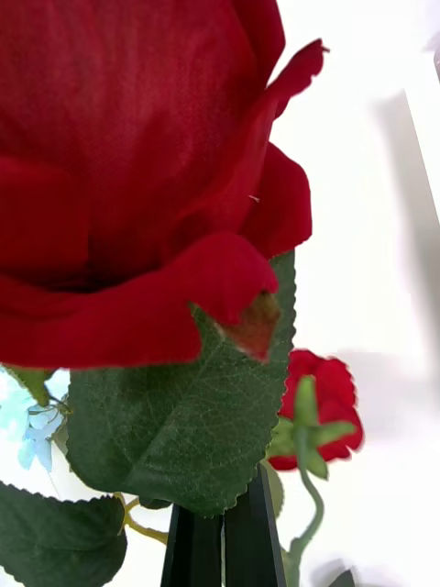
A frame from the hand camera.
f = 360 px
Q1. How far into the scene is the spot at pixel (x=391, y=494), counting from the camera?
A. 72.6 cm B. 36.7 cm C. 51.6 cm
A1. B. 36.7 cm

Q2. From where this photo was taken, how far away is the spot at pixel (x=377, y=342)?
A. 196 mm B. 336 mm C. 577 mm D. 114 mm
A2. B. 336 mm

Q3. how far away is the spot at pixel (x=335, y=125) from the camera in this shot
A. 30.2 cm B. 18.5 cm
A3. A. 30.2 cm

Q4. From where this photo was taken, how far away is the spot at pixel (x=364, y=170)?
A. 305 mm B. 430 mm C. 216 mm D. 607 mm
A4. A. 305 mm

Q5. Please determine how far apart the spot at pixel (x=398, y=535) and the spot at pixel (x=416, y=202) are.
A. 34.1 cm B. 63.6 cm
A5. A. 34.1 cm

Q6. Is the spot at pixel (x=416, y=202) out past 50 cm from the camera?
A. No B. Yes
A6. A. No

